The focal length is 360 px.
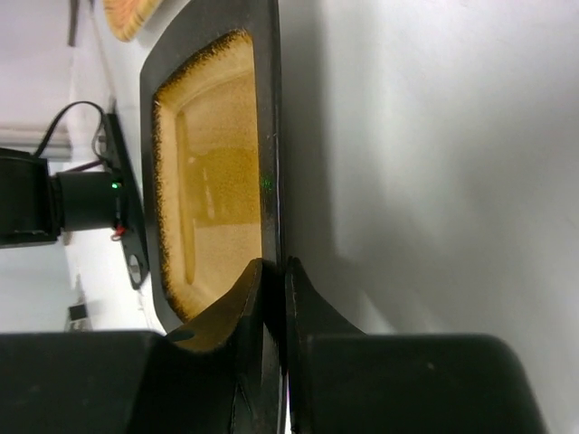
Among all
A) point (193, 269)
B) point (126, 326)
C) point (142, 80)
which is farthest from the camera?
point (126, 326)

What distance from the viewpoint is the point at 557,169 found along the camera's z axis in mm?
88

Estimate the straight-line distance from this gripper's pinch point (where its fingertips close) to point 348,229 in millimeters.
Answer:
33

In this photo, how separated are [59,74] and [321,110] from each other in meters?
0.584

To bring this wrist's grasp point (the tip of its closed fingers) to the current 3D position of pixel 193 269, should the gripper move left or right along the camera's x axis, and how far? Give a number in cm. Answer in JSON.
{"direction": "left", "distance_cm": 5.8}

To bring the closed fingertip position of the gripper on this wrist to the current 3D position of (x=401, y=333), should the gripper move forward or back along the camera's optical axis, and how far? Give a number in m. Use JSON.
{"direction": "back", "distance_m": 0.020}

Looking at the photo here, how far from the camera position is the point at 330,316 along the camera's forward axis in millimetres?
87

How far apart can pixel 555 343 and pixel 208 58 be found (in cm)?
18.4

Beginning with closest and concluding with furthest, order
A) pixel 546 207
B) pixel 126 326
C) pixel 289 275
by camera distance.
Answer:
pixel 546 207, pixel 289 275, pixel 126 326

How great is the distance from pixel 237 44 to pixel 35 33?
50.1 cm

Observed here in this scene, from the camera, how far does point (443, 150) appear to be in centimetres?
10.9

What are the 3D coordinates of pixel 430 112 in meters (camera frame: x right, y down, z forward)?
(0.043, -0.033, 0.111)

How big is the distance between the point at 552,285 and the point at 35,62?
0.670 m

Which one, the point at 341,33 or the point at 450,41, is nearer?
the point at 450,41

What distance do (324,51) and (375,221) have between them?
0.070m

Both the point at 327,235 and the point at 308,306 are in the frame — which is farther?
the point at 327,235

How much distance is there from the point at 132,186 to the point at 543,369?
362 mm

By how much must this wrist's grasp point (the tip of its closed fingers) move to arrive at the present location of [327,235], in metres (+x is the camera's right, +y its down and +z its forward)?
(0.021, -0.012, 0.002)

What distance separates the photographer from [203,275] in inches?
8.68

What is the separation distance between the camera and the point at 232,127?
17.6 centimetres

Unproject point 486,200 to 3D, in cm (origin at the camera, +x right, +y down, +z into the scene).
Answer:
(5.6, -0.6, 10.2)

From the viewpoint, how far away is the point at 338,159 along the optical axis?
5.57 inches

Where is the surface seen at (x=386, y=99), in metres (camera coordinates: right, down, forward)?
(0.033, -0.041, 0.122)

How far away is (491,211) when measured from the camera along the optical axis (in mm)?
101

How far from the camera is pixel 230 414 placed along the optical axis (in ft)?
0.192

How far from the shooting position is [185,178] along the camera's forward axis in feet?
0.754

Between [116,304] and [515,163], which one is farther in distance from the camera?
[116,304]
